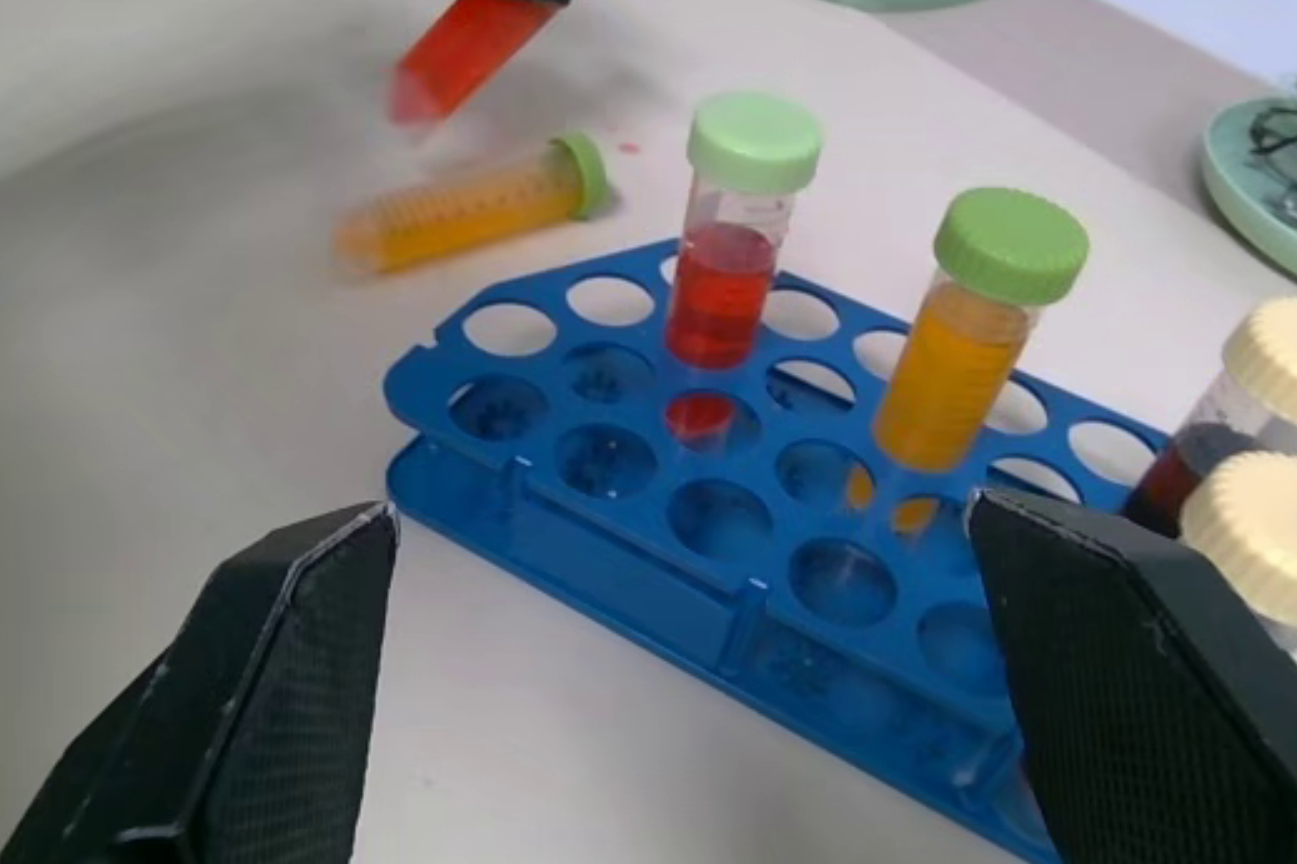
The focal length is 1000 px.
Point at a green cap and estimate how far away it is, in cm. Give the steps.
Pixel: (1010, 244)
Opposite edges: (946, 213), (1076, 278)
Size in the image = √((1076 − 946)² + (278 − 213)²) = 145 px
Physical size ≈ 3.3 cm
Distance from the camera = focal length × physical size ÷ size in the image = 1000 × 3.3 ÷ 145 = 22.8 cm
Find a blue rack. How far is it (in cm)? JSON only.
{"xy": [732, 542], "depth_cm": 26.0}
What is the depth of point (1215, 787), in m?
0.06
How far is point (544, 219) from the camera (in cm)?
40.1
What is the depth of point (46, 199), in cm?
38.7
